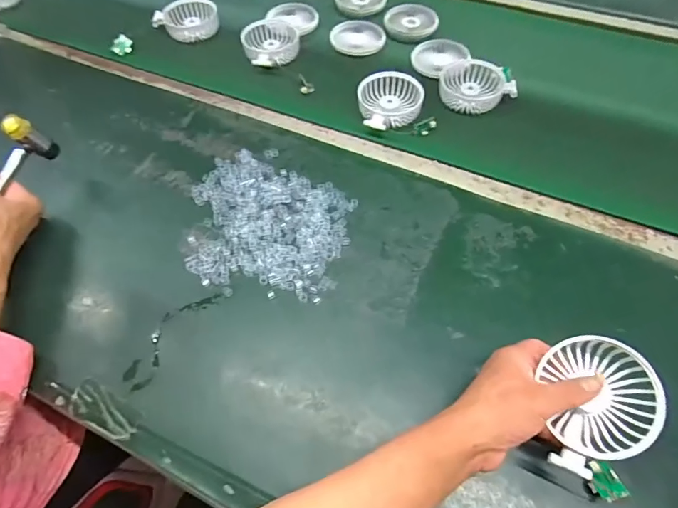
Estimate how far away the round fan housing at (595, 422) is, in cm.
34.5
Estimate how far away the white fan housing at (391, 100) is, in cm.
60.0
